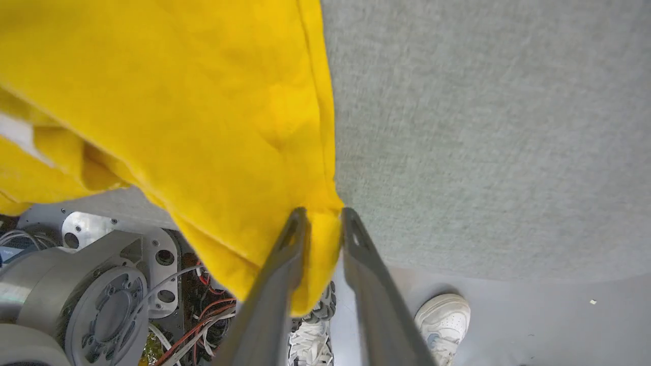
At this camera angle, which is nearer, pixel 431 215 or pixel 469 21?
pixel 469 21

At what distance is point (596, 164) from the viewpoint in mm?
124

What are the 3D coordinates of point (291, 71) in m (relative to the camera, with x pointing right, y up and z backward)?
(-0.014, 0.051, -0.097)

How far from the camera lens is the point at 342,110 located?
0.108 metres

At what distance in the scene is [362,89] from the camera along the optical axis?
106mm

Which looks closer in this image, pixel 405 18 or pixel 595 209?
pixel 405 18

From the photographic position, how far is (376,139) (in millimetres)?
114

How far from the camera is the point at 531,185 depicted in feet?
0.417

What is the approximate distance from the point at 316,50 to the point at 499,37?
3.01 inches

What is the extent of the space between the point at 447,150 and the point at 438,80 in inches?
1.23

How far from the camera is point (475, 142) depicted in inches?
4.62

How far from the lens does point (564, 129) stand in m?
0.117

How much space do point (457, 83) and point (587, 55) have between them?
62 millimetres

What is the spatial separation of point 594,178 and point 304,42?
161mm

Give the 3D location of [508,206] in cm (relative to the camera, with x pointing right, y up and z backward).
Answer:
(9.6, -0.2, -13.1)

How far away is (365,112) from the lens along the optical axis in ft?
0.358

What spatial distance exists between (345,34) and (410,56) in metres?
0.028

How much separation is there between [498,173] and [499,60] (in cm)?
5.1

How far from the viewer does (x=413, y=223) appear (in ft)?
0.435

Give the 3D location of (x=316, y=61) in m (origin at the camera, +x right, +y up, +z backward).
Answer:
(-0.004, 0.055, -0.098)
